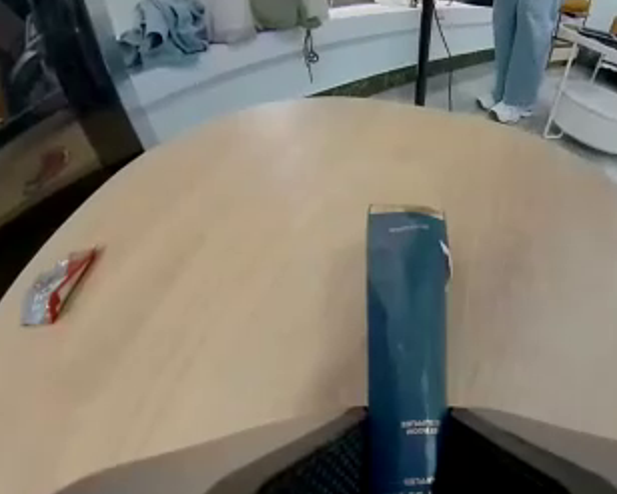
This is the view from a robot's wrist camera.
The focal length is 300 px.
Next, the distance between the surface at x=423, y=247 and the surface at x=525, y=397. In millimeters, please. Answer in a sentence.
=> The surface at x=423, y=247 and the surface at x=525, y=397 are 82 mm apart.
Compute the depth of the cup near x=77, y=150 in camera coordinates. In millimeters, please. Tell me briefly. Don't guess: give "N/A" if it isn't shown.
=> N/A
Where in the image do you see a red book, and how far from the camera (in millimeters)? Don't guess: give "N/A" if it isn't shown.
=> N/A
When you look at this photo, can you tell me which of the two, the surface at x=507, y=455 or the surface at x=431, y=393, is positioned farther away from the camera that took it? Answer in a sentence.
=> Seen from the camera, of the surface at x=507, y=455 and the surface at x=431, y=393 the further one is the surface at x=431, y=393.
